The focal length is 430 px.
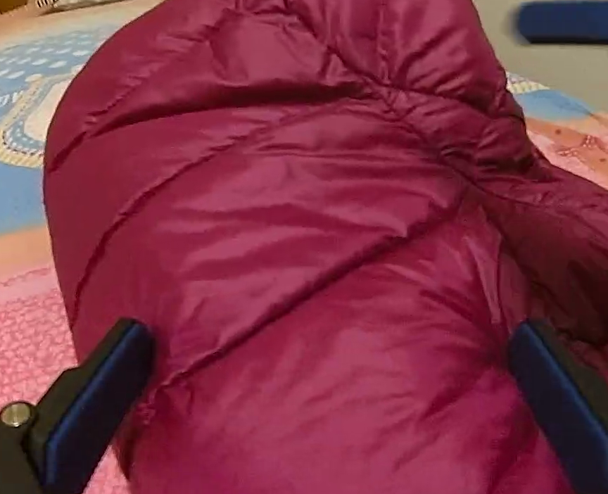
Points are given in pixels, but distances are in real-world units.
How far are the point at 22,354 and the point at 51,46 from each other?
796 millimetres

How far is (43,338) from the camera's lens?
207 mm

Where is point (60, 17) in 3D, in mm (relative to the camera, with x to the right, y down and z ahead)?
(-738, -651, 994)

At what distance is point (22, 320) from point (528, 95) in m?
0.671

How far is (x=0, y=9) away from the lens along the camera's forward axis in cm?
117.3

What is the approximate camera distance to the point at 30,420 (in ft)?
0.232

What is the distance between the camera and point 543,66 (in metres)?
1.134

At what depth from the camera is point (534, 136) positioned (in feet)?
1.348

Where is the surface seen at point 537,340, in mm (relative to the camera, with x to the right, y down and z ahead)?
(59, 26, 97)

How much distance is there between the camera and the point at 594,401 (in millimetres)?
73

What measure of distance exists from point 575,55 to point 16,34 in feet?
5.337

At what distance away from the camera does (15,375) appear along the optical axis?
0.184 m

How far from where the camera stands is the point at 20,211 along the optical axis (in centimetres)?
30.8

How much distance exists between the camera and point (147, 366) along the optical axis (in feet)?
0.358

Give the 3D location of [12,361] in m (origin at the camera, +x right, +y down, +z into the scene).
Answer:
(-0.159, 0.067, 0.191)

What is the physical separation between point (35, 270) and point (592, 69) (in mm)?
1377
